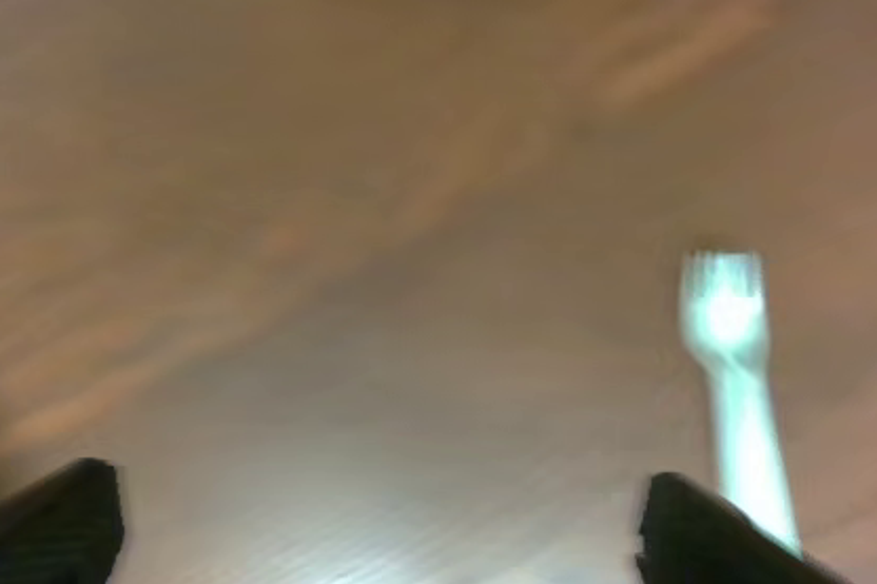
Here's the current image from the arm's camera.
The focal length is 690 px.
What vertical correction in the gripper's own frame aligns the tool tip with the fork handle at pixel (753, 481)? 6.2in down.
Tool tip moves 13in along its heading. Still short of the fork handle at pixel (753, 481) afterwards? No.
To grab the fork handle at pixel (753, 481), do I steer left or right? Right.
